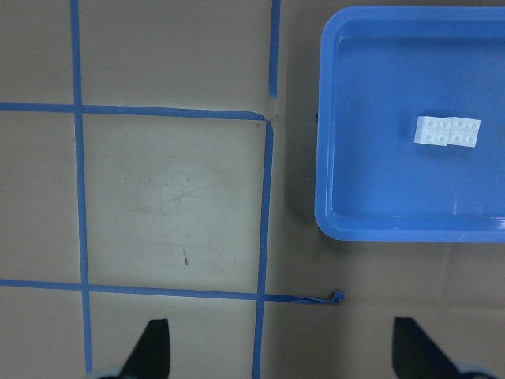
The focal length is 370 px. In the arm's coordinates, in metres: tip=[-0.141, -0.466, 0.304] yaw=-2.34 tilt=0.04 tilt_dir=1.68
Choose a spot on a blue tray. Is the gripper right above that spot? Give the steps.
Blue tray: pixel (398, 63)
Where the gripper would land: (271, 201)
Error right in the image: about 0.153 m
Error up in the image: about 0.164 m
Image right, in the arm's axes = (cos(yaw), sin(yaw)) = (cos(-2.34), sin(-2.34)) = (-0.696, -0.718)
Image up, in the arm's axes = (-sin(yaw), cos(yaw)) = (0.718, -0.696)
Move = error right * image right + error up * image up = 0.153 * (-0.696, -0.718) + 0.164 * (0.718, -0.696) = (0.011, -0.224) m
Target = tip + move = (-0.141, -0.466) + (0.011, -0.224) = (-0.130, -0.690) m
Length of the move = sqrt(0.011^2 + (-0.224)^2) = 0.224 m
Lined up (within 0.02 m)? 0.224 >= 0.02, so no
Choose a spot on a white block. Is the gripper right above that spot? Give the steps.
White block: pixel (434, 129)
Where the gripper would land: (271, 201)
Error right in the image: about 0.190 m
Error up in the image: about 0.085 m
Image right, in the arm's axes = (cos(yaw), sin(yaw)) = (cos(-2.34), sin(-2.34)) = (-0.696, -0.718)
Image up, in the arm's axes = (-sin(yaw), cos(yaw)) = (0.718, -0.696)
Move = error right * image right + error up * image up = 0.190 * (-0.696, -0.718) + 0.085 * (0.718, -0.696) = (-0.071, -0.196) m
Target = tip + move = (-0.141, -0.466) + (-0.071, -0.196) = (-0.212, -0.662) m
Length of the move = sqrt((-0.071)^2 + (-0.196)^2) = 0.208 m
Lined up (within 0.02 m)? 0.208 >= 0.02, so no
